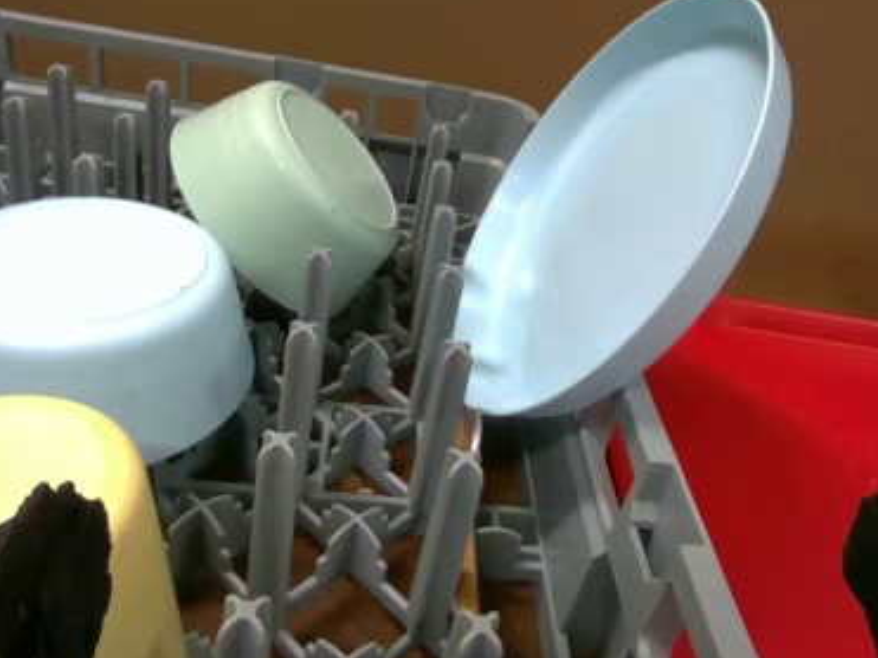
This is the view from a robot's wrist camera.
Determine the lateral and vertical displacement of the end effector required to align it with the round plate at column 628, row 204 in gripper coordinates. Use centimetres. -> In the end effector's frame, pointing the fingers straight at the round plate at column 628, row 204 calls for a shift of 6.2 centimetres right and 5.0 centimetres down.
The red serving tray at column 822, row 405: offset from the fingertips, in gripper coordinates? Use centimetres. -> It's 19.4 centimetres right, 19.4 centimetres down and 28.7 centimetres forward.
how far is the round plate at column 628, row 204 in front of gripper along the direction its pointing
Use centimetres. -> The round plate at column 628, row 204 is 23.4 centimetres ahead.
